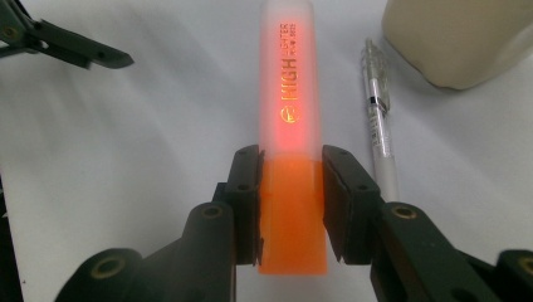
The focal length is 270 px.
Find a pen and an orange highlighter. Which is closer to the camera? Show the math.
Pen: pixel (375, 63), depth ≈ 19.0 cm
Orange highlighter: pixel (291, 225), depth ≈ 7.9 cm
Depths: 7.9 < 19.0
Answer: orange highlighter
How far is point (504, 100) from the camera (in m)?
0.177
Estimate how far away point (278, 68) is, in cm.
9.1
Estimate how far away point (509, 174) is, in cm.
15.8
